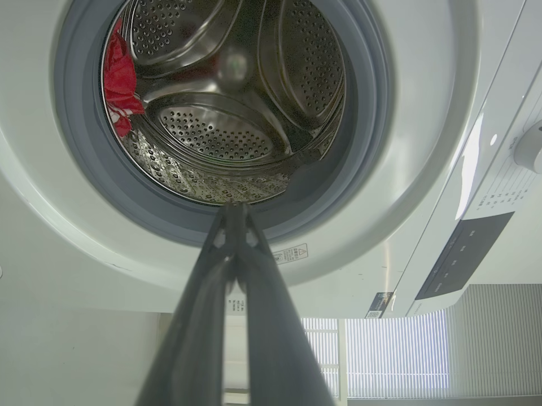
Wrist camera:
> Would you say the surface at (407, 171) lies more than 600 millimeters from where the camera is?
No.
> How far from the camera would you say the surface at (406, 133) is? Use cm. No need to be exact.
30 centimeters.
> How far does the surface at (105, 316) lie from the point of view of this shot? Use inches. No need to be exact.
36 inches.
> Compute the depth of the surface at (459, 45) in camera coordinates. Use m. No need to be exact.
0.24 meters.
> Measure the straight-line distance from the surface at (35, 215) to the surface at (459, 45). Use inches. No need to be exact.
19 inches.
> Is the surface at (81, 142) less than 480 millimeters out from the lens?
Yes.
